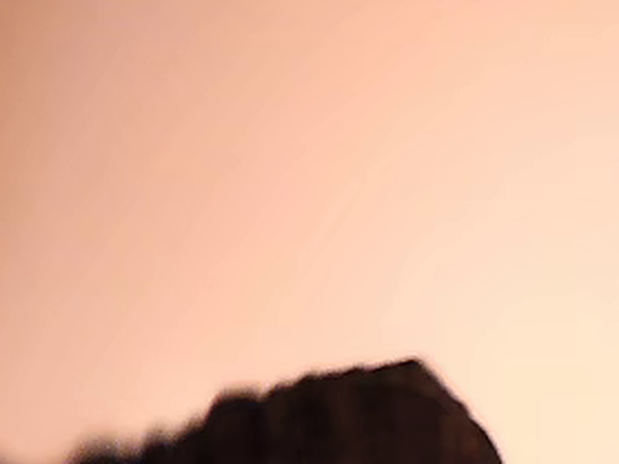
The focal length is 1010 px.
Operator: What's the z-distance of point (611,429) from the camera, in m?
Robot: 0.542 m
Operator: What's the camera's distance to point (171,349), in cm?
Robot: 58.3 cm
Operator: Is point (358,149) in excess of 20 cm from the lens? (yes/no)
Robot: Yes
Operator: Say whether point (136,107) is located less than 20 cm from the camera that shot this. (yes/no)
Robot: No
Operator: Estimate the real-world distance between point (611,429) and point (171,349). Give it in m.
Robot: 0.251 m
